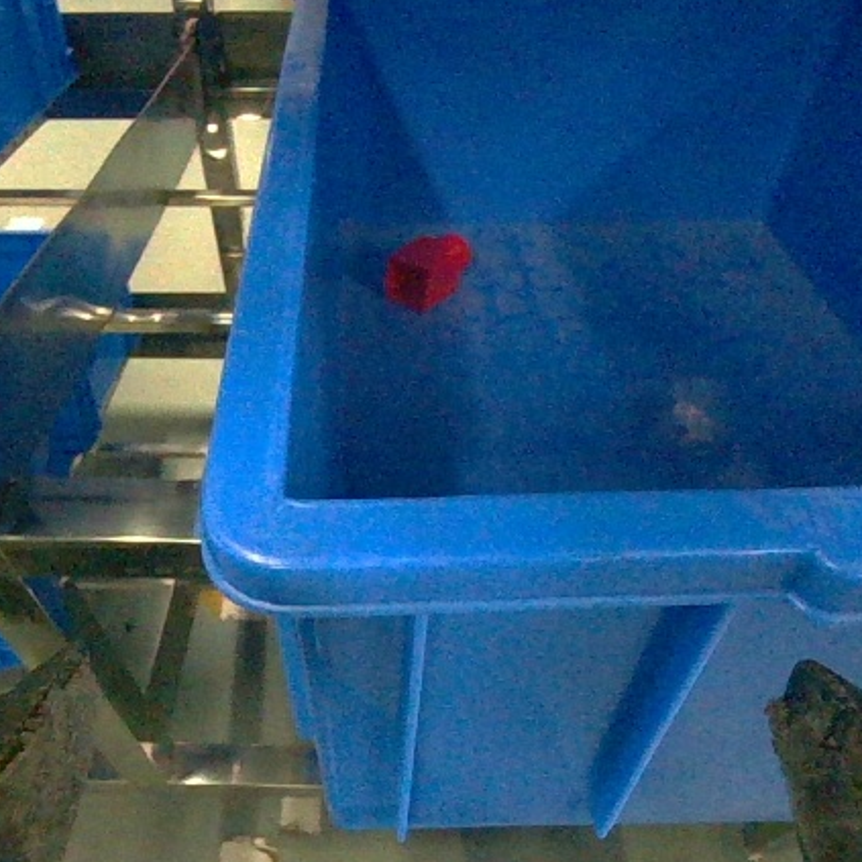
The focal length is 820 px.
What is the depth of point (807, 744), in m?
0.094
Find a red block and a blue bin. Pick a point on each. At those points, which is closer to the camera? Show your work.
Red block: pixel (424, 270), depth ≈ 51.8 cm
Blue bin: pixel (512, 534), depth ≈ 15.9 cm
Depths: 15.9 < 51.8
Answer: blue bin
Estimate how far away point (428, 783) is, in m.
0.258
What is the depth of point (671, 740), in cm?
22.9
